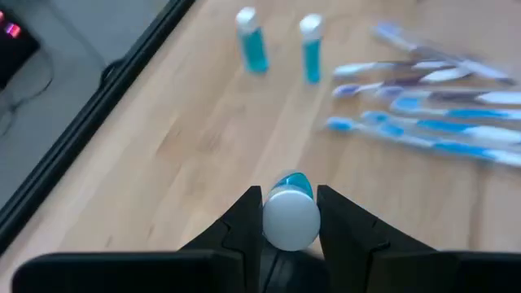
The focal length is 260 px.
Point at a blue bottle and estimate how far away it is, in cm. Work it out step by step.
Position in the image: (248, 28)
Edges: (240, 43), (262, 38)
Size in the image = √((262 - 240)² + (43 - 38)²) = 23 px
True size ≈ 3.1 cm
Distance from the camera = focal length × true size / size in the image = 260 × 3.1 / 23 = 35.0 cm
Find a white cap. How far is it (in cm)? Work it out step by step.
Position in the image: (290, 211)
Edges: (291, 190), (291, 251)
Size in the image = 251 - 190 = 61 px
True size ≈ 2.2 cm
Distance from the camera = focal length × true size / size in the image = 260 × 2.2 / 61 = 9.4 cm
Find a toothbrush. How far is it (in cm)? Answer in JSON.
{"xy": [387, 131], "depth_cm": 31.1}
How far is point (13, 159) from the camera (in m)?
1.553
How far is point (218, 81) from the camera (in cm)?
40.0
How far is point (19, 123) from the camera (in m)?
1.680
